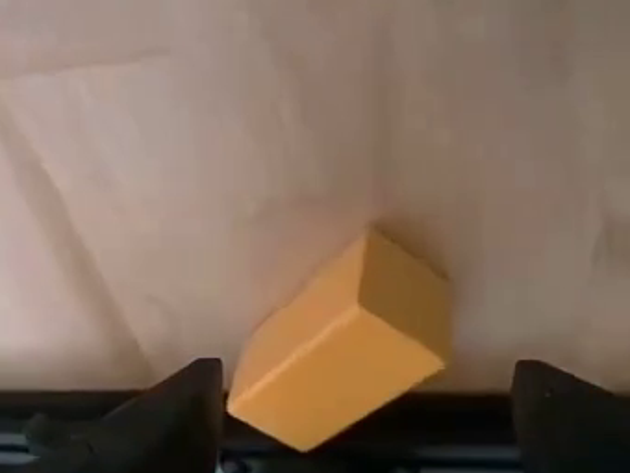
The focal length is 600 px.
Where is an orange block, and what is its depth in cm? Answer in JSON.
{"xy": [340, 342], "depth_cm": 14.5}
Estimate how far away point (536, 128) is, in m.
0.130
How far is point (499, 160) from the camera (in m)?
0.136
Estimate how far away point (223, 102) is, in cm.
13.7
